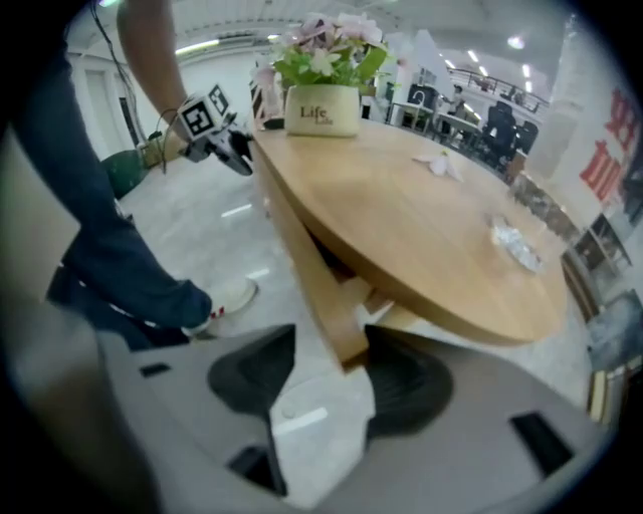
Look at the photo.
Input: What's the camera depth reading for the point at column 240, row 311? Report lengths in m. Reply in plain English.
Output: It's about 0.477 m away.
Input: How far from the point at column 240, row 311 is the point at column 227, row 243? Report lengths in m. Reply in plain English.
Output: Just about 0.366 m.
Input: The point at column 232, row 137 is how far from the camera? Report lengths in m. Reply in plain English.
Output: 0.245 m, roughly.
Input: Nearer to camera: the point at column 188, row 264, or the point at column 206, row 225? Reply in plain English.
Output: That would be the point at column 188, row 264.
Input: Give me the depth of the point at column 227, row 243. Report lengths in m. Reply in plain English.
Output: The camera is 0.664 m from the point at column 227, row 243.
